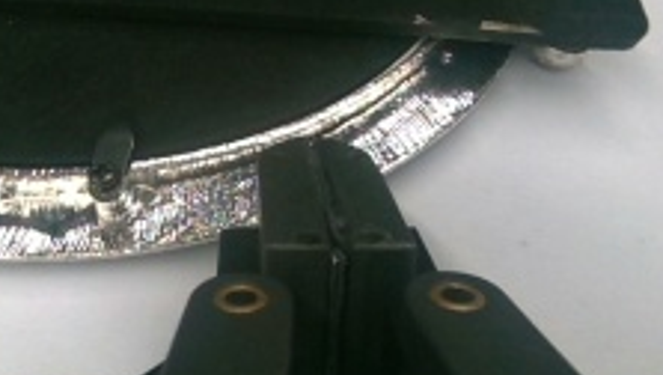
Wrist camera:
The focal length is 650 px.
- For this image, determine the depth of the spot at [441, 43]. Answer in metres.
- Around 0.115 metres
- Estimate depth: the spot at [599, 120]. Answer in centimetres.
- Around 13.5 centimetres
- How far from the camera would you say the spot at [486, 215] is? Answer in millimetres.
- Around 123 millimetres
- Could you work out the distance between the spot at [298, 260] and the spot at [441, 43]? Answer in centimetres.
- Around 5.8 centimetres
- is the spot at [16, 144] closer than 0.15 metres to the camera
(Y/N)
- Y
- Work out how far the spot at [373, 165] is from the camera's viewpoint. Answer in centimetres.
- Around 9.1 centimetres
